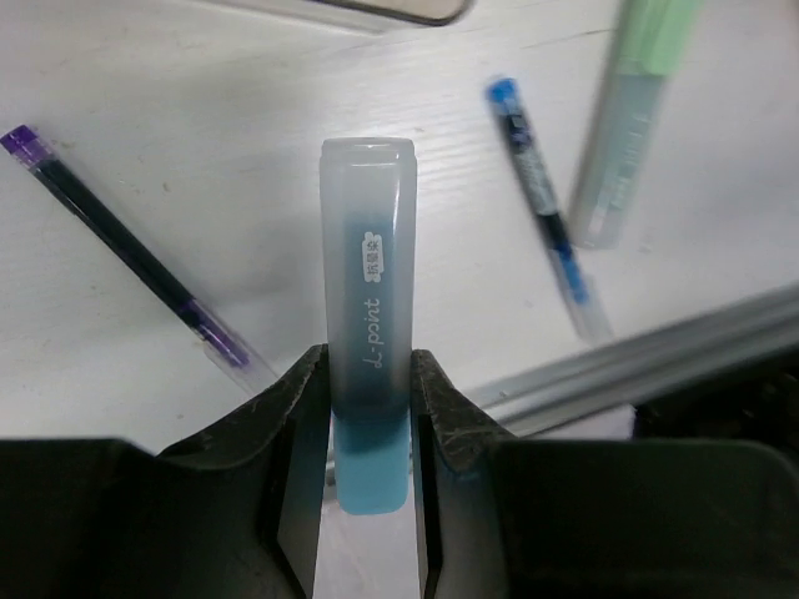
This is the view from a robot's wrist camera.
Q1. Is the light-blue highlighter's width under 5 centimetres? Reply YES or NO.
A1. YES

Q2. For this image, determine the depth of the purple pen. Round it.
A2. 18 centimetres

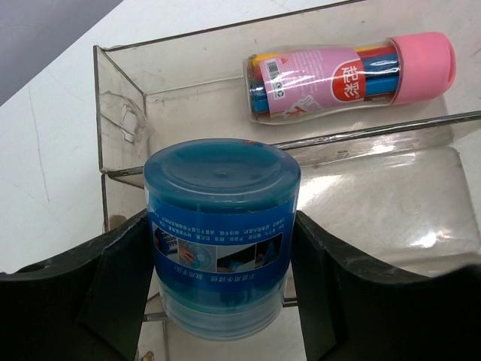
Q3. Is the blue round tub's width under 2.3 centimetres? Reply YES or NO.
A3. NO

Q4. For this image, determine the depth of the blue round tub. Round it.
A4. 10 centimetres

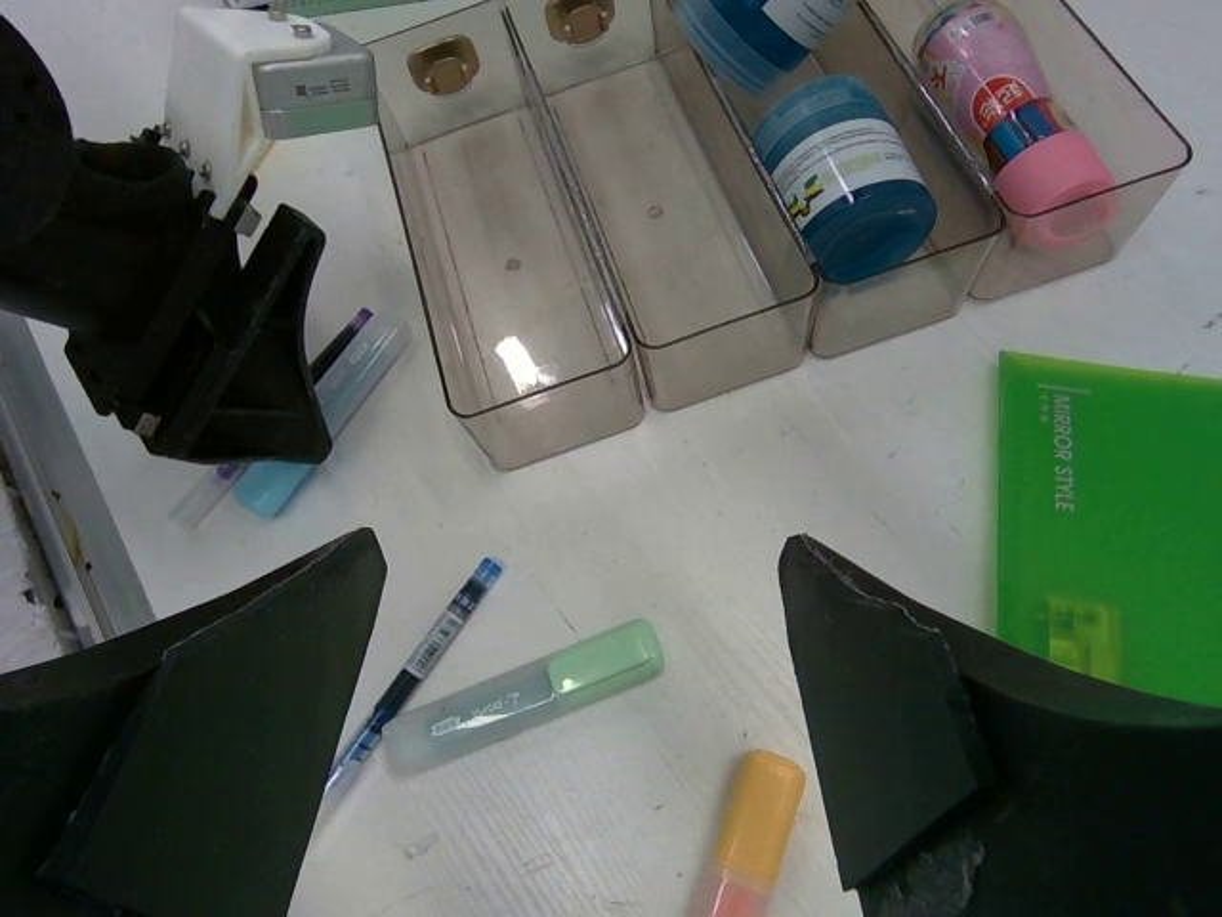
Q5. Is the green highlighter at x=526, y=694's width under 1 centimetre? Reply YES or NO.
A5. NO

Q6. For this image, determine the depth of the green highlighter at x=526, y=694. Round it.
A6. 30 centimetres

